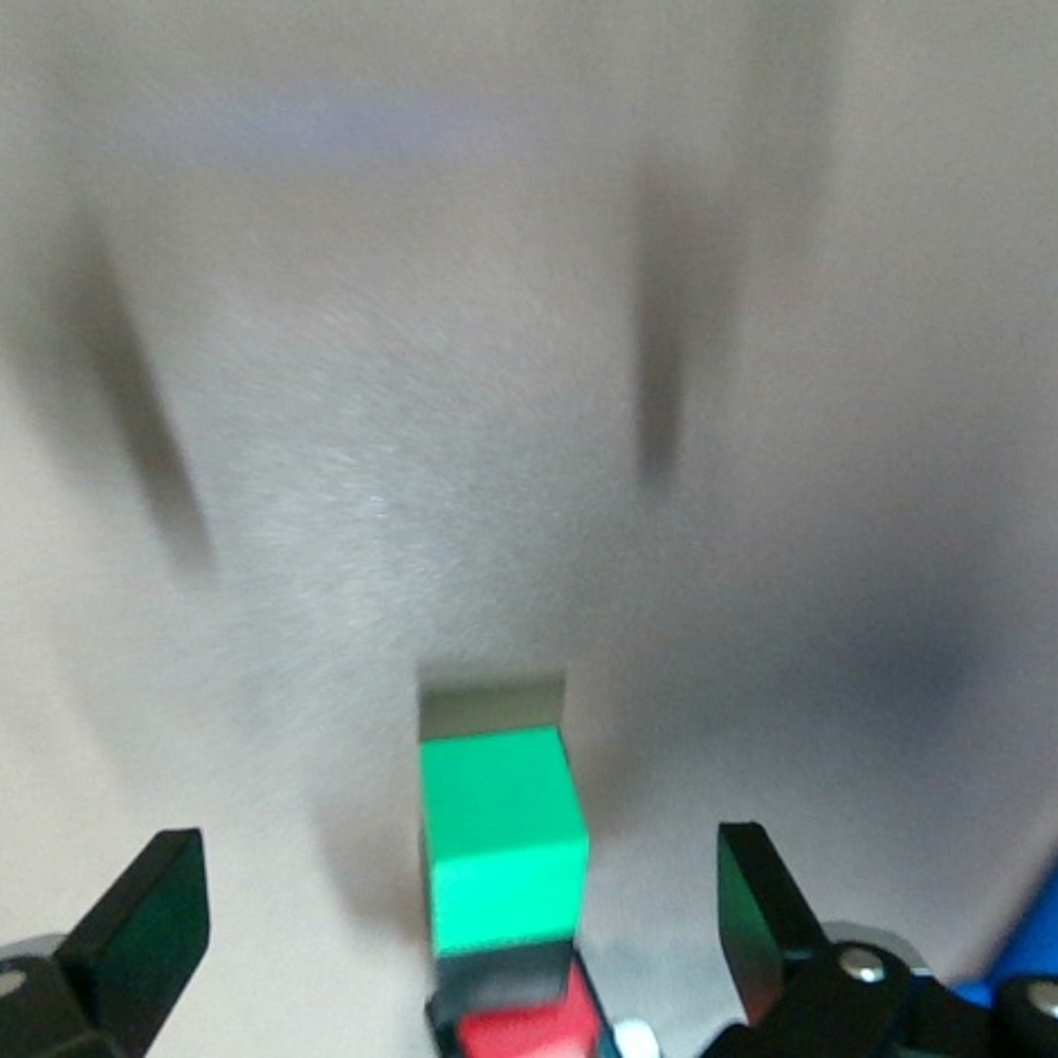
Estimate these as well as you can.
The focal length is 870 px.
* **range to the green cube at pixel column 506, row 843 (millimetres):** 193
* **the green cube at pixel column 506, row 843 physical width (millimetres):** 36
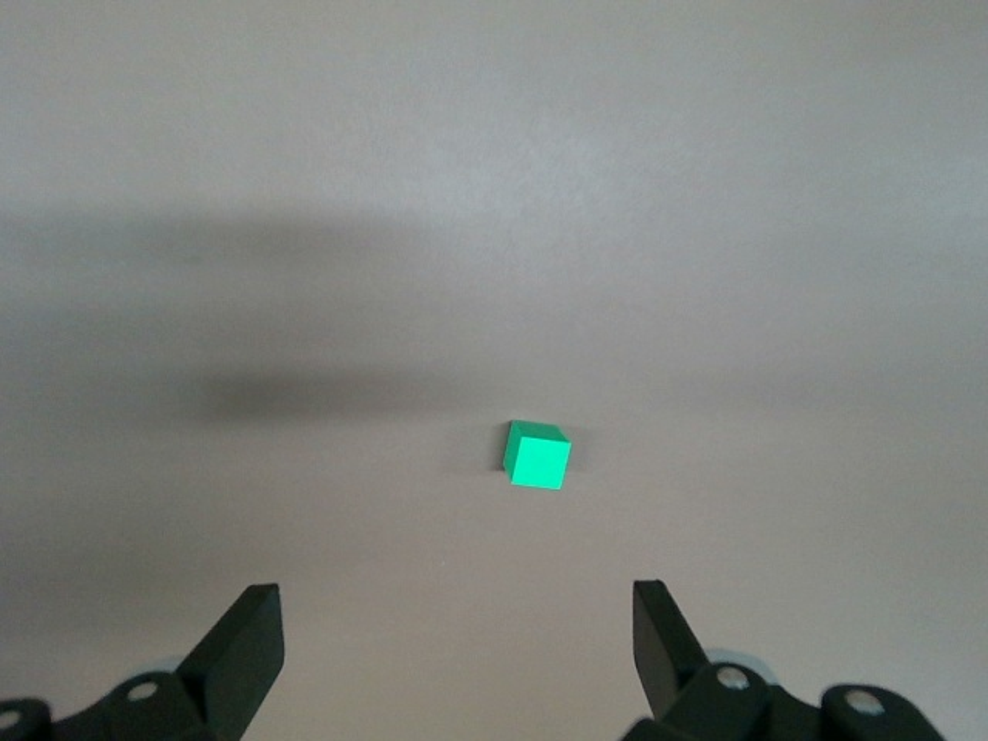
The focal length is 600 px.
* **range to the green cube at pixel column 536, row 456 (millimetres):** 400
